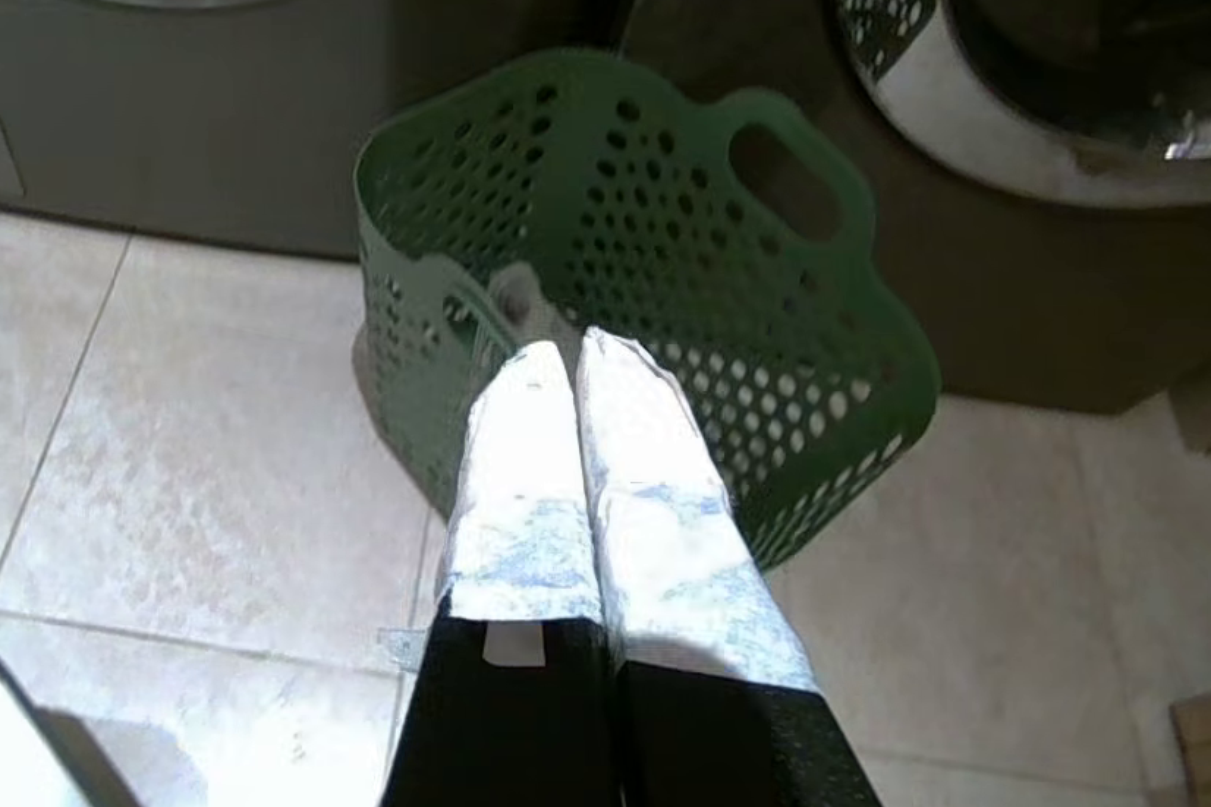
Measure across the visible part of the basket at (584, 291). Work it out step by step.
Real size: about 38.7 cm
Endpoints: (359, 252), (932, 353)
Size in the image = sqrt((932 - 359)^2 + (353 - 252)^2) = 582 px
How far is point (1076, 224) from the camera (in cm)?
75.2
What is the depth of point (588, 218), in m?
0.838
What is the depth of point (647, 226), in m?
0.788
